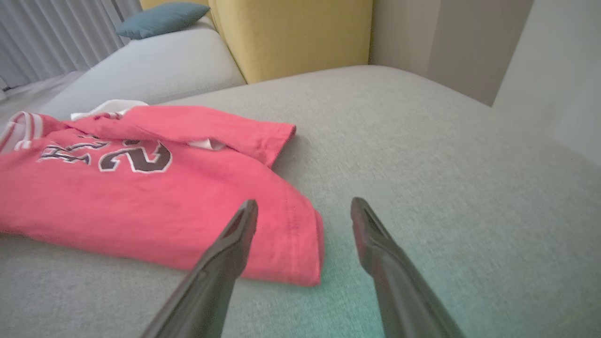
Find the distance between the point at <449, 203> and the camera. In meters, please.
0.174 m

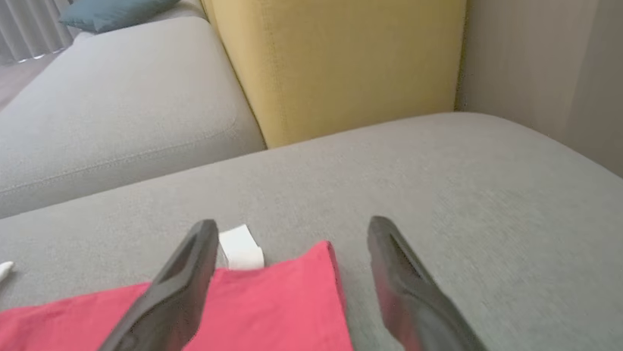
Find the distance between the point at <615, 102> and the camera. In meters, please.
0.468 m

